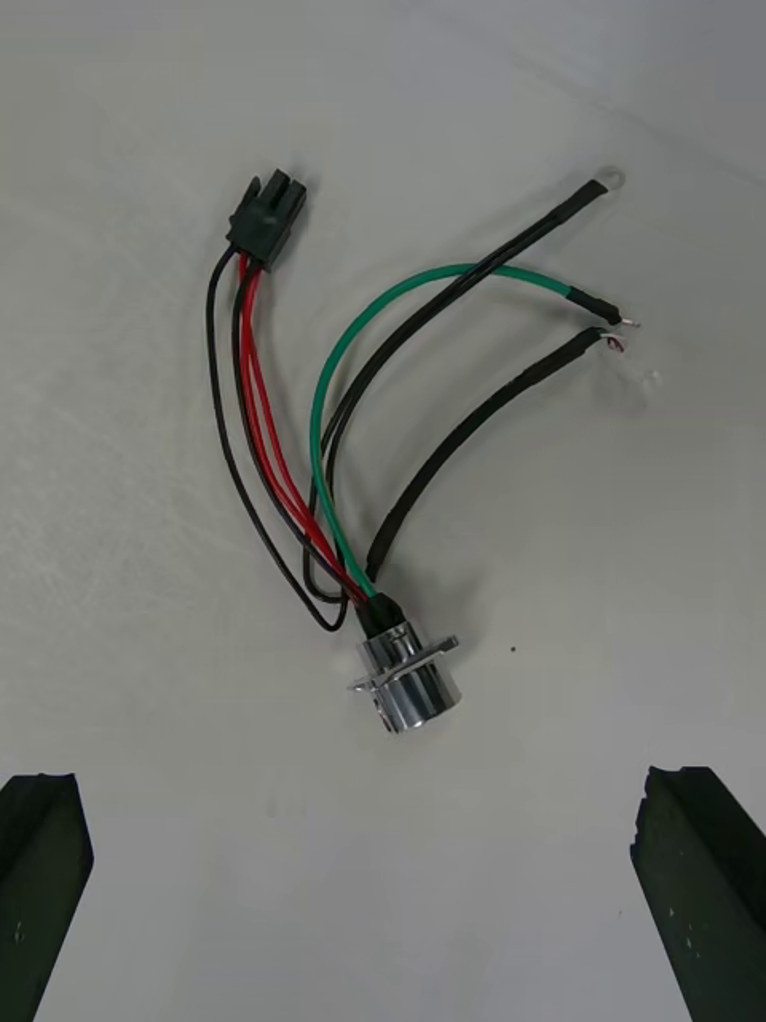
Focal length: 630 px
the small black plug z-depth	6.7 inches.
the small black plug width, estimated	0.6 inches.
length estimate for the small black plug	1.0 inches.
